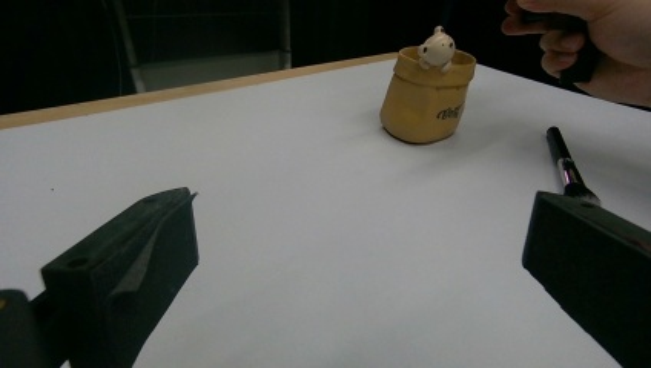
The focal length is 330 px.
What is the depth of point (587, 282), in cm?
7.0
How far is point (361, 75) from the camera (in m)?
0.523
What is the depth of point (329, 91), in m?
0.459
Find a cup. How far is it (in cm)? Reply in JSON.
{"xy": [426, 95], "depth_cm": 30.7}
